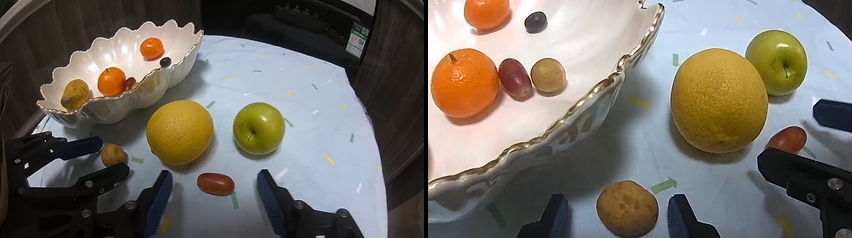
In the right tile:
Could you estimate how far the big yellow citrus @ (718, 100) is from the camera?
A) 17.0 inches B) 4.6 inches C) 2.4 inches D) 8.8 inches
B) 4.6 inches

Could you estimate how far the small brown fruit @ (626, 208) is from the camera?
A) 4.3 inches B) 6.6 inches C) 2.8 inches
A) 4.3 inches

Could you estimate how far the green apple @ (777, 63) is from the camera?
A) 9.8 inches B) 5.9 inches
B) 5.9 inches

Could you estimate how far the white scalloped bowl @ (576, 19) is from the camera?
A) 8.3 inches B) 12.4 inches
A) 8.3 inches

Set the gripper width for the small brown fruit @ (626, 208): how wide is it?
1.1 inches

